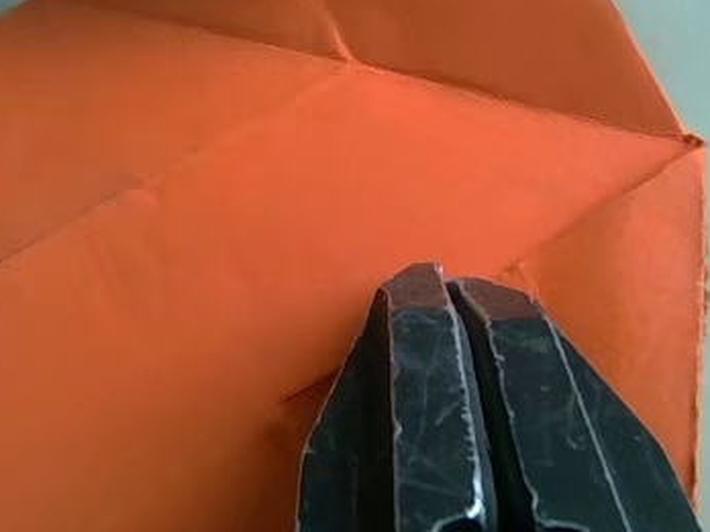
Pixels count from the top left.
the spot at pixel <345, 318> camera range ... 4.2 inches
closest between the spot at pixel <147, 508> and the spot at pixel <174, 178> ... The spot at pixel <147, 508>
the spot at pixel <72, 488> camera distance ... 3.9 inches
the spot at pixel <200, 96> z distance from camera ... 5.0 inches
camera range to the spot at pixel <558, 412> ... 2.7 inches
